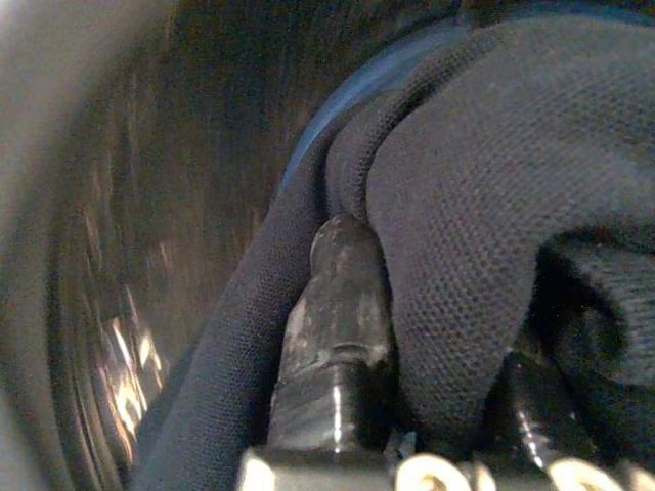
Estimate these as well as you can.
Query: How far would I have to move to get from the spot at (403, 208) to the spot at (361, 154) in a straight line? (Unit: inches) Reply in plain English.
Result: Straight-line distance, the spot at (403, 208) to the spot at (361, 154): 0.9 inches.
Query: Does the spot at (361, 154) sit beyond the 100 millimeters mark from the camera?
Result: Nope
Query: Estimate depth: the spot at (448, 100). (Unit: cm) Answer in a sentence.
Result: The distance from the camera to the spot at (448, 100) is 6.3 centimeters.
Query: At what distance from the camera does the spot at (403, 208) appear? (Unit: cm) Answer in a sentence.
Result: From the lens, the spot at (403, 208) is about 6.2 centimeters away.
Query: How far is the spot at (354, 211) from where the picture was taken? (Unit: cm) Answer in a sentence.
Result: The estimated depth of the spot at (354, 211) from the camera is 8.5 centimeters.
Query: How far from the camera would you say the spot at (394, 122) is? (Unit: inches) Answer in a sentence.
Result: The z-distance from the camera to the spot at (394, 122) is 3.0 inches.
